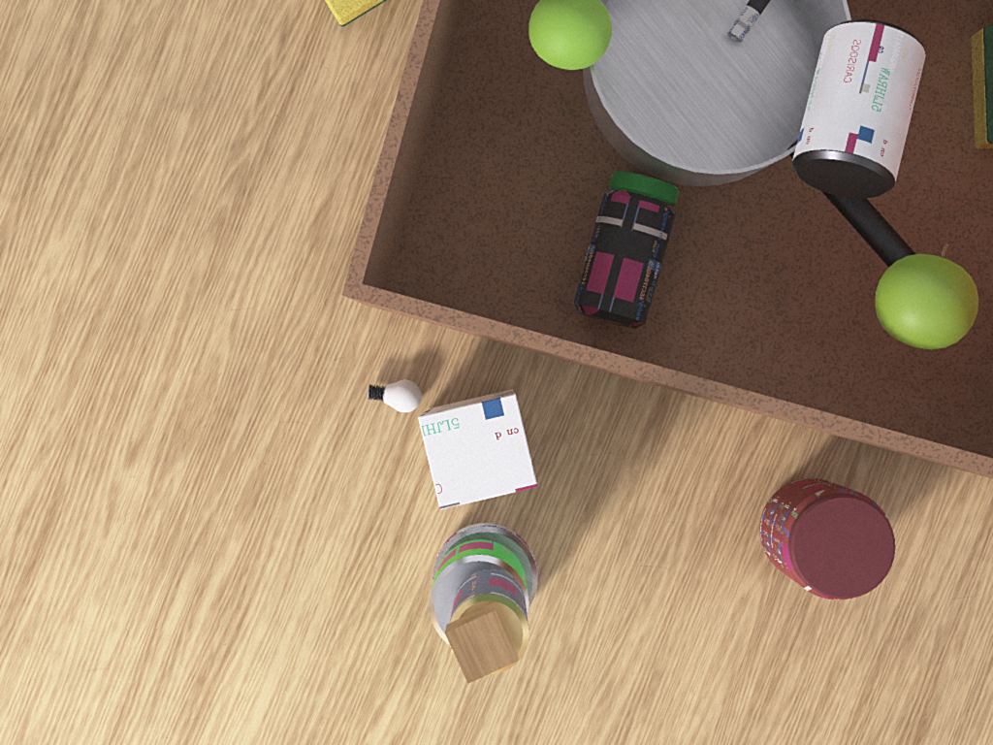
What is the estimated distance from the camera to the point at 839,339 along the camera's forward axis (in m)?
1.343

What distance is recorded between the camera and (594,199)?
134.2cm

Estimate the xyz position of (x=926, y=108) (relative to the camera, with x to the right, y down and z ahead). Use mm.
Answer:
(354, -217, 1342)

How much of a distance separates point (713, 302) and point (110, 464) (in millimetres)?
515

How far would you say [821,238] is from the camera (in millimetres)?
1343

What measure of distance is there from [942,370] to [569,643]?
38.1 cm

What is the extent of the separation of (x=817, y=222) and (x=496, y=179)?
0.874 ft

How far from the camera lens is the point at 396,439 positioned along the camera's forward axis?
1347 millimetres

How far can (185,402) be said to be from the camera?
134.7 centimetres

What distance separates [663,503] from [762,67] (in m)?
0.367

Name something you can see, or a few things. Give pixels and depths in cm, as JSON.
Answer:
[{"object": "battery", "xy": [747, 18], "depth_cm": 132.3}, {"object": "jar", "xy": [626, 249], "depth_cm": 128.2}]

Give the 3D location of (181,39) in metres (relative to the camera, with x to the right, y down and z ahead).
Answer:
(-0.259, -0.274, 1.344)

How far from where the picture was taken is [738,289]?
134.3cm

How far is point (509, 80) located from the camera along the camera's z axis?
1.342 metres

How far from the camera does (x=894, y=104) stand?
1.148 m
